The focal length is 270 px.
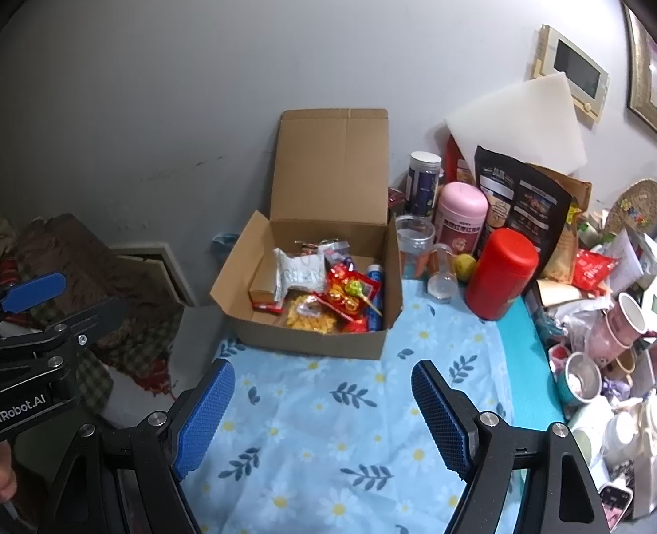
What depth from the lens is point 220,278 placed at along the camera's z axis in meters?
0.384

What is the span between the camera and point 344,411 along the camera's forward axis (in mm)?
342

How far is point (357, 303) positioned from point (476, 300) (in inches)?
8.84

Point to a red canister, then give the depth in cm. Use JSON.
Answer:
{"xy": [500, 273], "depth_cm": 38.1}

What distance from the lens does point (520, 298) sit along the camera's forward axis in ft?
1.559

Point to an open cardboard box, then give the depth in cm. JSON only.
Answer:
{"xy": [311, 339], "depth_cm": 36.9}

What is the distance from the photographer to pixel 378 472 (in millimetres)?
272

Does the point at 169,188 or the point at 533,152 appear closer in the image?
the point at 533,152

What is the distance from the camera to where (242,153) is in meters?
0.601

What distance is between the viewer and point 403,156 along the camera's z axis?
1.840 ft

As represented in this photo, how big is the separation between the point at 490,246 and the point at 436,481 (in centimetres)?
36.5

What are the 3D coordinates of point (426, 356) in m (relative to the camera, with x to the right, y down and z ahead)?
(0.157, 0.140, 0.399)

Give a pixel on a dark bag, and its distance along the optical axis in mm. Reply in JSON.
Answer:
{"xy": [520, 197], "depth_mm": 410}

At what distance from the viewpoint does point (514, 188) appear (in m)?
0.415

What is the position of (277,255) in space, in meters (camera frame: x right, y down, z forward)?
(-0.088, -0.020, 0.464)

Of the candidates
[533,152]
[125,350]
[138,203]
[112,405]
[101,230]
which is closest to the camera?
[533,152]

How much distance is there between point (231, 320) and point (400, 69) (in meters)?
0.557

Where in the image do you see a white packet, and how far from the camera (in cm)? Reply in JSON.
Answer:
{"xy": [295, 273], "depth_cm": 44.5}

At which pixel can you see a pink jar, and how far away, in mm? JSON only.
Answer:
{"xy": [462, 215], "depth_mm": 479}

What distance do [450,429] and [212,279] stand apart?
3.171 ft

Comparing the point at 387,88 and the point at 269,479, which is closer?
the point at 269,479

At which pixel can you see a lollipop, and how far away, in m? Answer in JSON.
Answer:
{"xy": [356, 286], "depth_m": 0.430}

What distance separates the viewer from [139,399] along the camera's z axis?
1.884 feet
